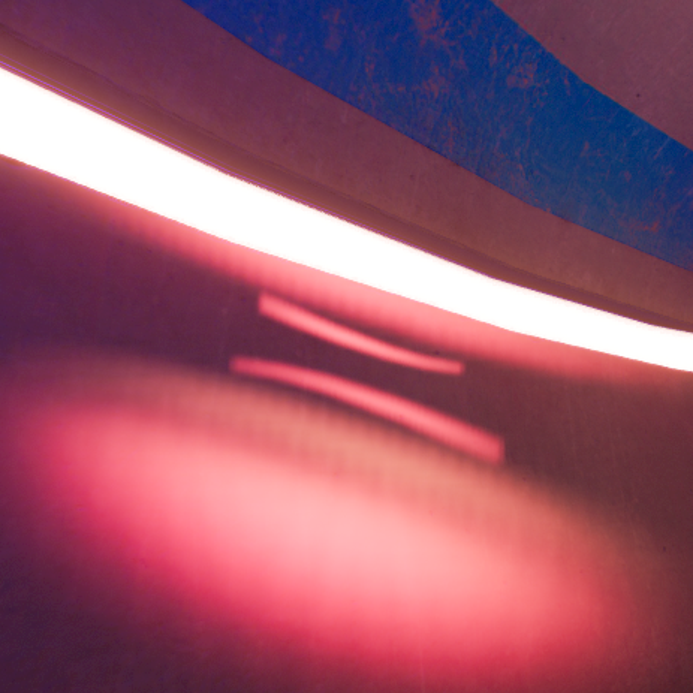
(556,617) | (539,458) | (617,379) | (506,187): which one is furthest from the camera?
(617,379)

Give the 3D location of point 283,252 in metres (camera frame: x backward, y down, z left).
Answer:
(-5.04, -0.96, 0.64)

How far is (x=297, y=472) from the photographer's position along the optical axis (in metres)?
3.86

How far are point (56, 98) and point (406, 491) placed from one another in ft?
14.3

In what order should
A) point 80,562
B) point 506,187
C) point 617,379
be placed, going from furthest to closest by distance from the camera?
point 617,379, point 506,187, point 80,562

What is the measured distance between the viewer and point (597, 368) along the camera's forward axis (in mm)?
6788

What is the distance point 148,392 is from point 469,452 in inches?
128

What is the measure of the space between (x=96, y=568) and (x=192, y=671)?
90 cm

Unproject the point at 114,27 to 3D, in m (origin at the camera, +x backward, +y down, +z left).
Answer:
(-3.71, -2.34, 1.70)

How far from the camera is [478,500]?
15.9 ft

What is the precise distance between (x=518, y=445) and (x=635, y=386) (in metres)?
2.90

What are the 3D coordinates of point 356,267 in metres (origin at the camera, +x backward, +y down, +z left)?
(-5.52, -0.89, -0.13)

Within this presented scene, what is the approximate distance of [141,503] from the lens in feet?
10.3

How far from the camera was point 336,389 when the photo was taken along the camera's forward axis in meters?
4.36

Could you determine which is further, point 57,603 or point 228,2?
point 228,2

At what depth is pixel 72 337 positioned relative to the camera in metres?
3.22

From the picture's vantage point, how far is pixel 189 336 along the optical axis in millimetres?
3751

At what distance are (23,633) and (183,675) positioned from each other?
954mm

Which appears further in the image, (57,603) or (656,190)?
(656,190)

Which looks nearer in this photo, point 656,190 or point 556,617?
point 556,617

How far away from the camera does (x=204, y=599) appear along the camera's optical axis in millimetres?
3157

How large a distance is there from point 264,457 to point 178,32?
135 inches

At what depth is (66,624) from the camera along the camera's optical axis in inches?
105
